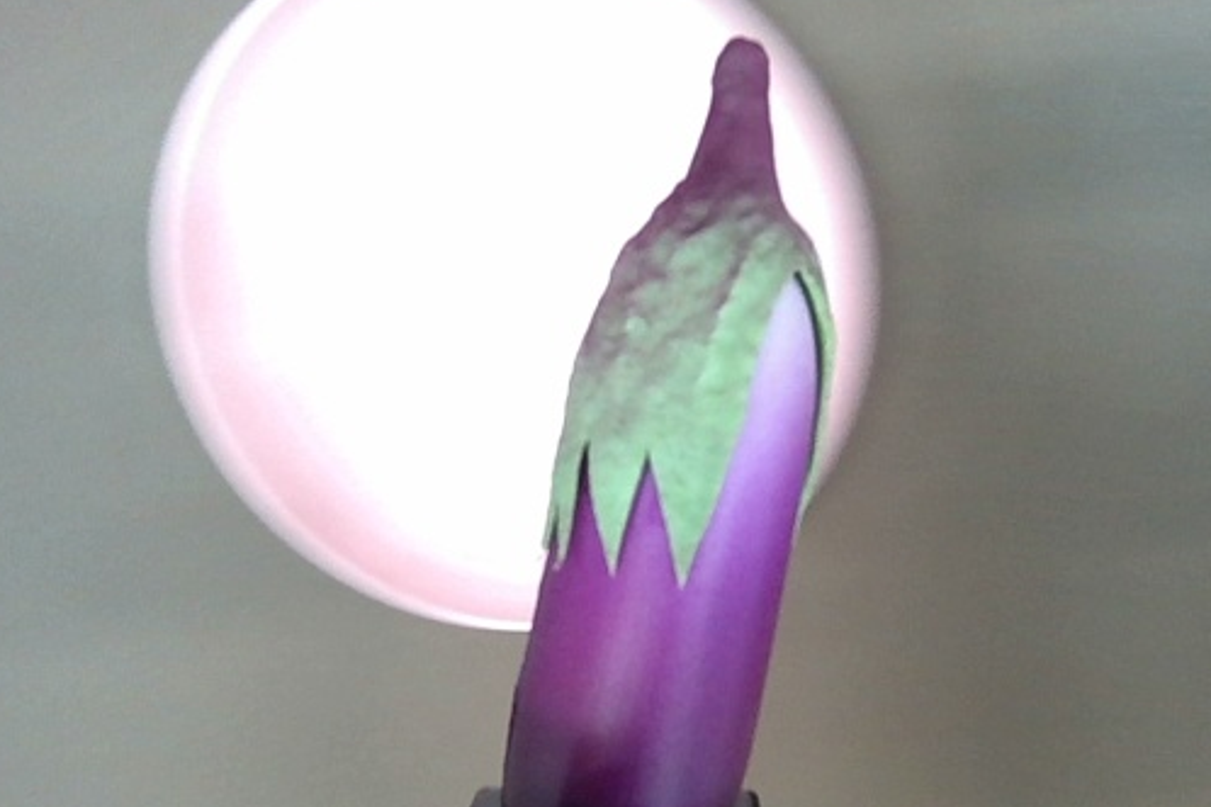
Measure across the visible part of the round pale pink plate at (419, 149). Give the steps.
Actual size ≈ 20.1 cm
Edges: (192, 421), (807, 70)
Apparent size = √((807 − 192)² + (421 − 70)²) = 708 px
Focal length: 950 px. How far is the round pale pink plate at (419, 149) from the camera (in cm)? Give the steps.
Depth = focal length × actual size ÷ apparent size = 950 × 20.1 ÷ 708 = 27.0 cm
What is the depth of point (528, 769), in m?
0.130
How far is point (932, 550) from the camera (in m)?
0.305
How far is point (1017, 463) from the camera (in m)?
0.292
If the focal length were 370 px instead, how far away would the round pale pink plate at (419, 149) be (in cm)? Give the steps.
Depth = focal length × actual size ÷ apparent size = 370 × 20.1 ÷ 708 = 10.5 cm
